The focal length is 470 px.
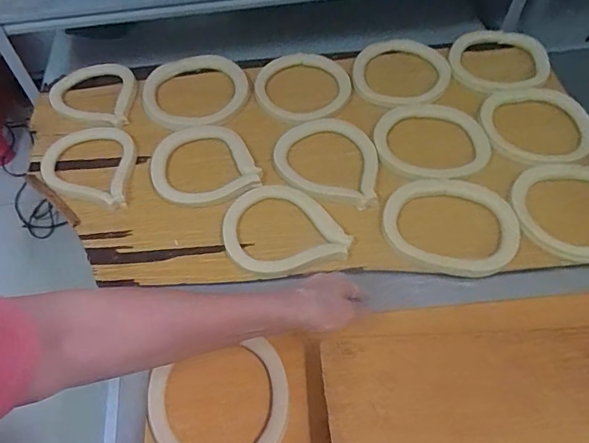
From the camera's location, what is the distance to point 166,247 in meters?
0.65

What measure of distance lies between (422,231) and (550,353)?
0.21 m

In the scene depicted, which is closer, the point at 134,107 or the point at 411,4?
the point at 134,107

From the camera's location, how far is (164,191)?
710mm

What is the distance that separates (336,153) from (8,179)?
1784 millimetres

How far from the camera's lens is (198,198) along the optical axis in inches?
27.36

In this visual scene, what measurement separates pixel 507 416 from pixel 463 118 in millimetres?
463

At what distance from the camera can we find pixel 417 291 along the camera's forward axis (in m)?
0.64

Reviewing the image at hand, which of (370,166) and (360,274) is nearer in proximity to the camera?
(360,274)

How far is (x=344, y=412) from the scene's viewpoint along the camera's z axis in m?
0.49

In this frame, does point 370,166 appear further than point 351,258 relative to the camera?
Yes

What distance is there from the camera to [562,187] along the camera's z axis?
0.70 metres

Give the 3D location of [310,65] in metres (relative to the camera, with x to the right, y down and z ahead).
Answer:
(0.027, -0.283, 0.846)

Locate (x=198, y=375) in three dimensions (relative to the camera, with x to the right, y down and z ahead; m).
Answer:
(-0.113, 0.179, 0.541)

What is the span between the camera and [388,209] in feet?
2.23

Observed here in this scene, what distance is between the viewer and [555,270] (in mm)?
643

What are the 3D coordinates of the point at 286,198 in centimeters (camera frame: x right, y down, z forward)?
(-1.3, -3.4, 68.6)

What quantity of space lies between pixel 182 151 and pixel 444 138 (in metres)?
0.42

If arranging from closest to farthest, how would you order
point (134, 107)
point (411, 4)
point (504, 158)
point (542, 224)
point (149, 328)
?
point (149, 328) < point (542, 224) < point (504, 158) < point (134, 107) < point (411, 4)

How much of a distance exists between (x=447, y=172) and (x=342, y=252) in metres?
0.22

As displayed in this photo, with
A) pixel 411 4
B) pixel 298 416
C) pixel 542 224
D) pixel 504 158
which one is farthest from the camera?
pixel 411 4

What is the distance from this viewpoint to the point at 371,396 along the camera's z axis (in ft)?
1.66

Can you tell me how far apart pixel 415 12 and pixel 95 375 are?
5.059 ft
